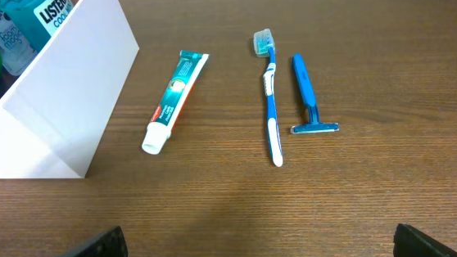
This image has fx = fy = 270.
- Compute the lateral displacement of the teal mouthwash bottle at (38, 14) from the center of the fingertips. Answer in a sentence.
- It's 176 mm to the left.
- left or right for the toothpaste at (192, 60)
Answer in a sentence.
- Pretty sure it's left.
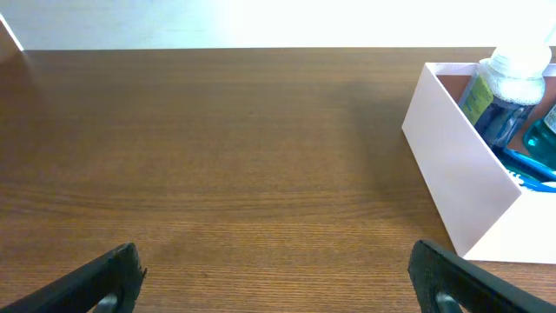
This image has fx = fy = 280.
- Compute the lateral displacement of the teal mouthwash bottle at (539, 138) from the center of the fingertips. Answer in a sentence.
- It's 308 mm to the right.
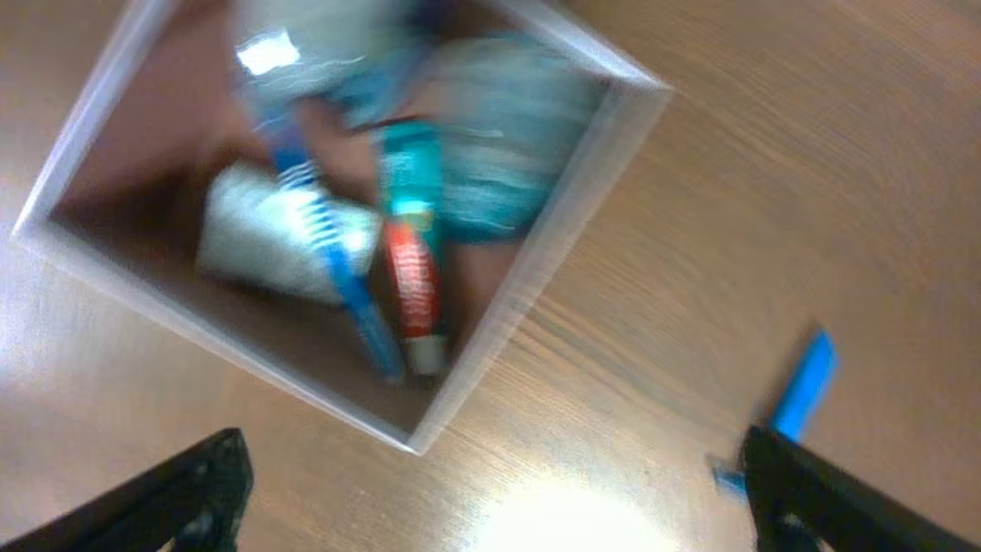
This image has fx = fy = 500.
- Compute the lateral displacement of the toothpaste at (410, 143) from the center of the fingertips. Answer in a sentence.
- It's 46 mm to the left.
